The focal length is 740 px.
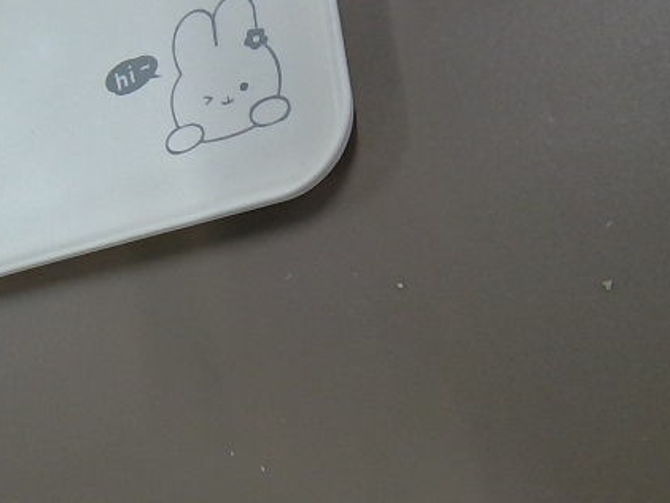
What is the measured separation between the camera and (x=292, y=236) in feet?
0.969

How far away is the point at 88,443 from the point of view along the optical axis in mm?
317

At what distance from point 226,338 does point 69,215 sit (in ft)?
0.336

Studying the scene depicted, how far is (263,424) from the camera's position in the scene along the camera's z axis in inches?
11.30

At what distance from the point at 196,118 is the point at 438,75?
10.6cm

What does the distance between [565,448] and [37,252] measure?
0.246 m

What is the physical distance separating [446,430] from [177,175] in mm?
157

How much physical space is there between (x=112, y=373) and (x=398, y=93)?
17.0cm

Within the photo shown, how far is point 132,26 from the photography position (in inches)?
13.52

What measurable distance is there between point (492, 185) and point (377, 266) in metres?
0.051

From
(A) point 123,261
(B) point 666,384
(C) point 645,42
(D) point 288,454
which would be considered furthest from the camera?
(A) point 123,261

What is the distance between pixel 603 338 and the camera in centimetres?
24.6

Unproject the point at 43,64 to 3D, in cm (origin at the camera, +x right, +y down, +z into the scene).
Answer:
(-14.3, -9.2, 36.2)

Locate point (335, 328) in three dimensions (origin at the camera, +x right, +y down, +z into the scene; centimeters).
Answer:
(0.0, 3.0, 28.2)

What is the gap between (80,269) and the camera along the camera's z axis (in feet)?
1.095

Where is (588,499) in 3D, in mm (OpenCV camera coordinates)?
(83, 81, 239)

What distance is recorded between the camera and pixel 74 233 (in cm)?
33.6

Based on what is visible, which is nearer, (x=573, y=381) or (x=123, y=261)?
(x=573, y=381)

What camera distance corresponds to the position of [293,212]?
29.7cm

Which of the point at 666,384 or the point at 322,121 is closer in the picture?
the point at 666,384

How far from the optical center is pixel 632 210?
249 millimetres

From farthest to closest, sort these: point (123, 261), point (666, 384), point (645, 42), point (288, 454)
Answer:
1. point (123, 261)
2. point (288, 454)
3. point (645, 42)
4. point (666, 384)

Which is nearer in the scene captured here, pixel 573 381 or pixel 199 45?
pixel 573 381
